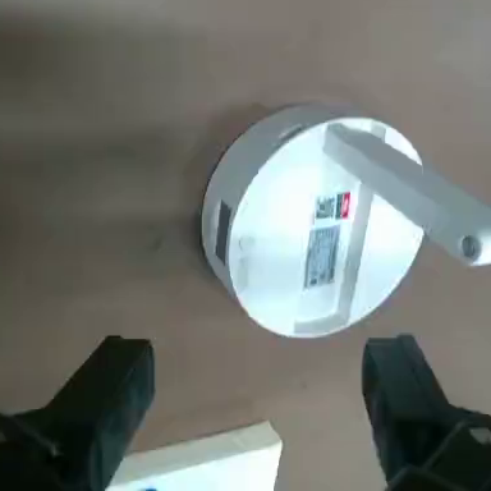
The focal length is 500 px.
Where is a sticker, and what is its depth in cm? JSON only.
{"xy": [321, 255], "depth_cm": 25.6}
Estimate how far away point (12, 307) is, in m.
0.216
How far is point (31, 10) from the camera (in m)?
0.184
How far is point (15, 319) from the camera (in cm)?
21.8
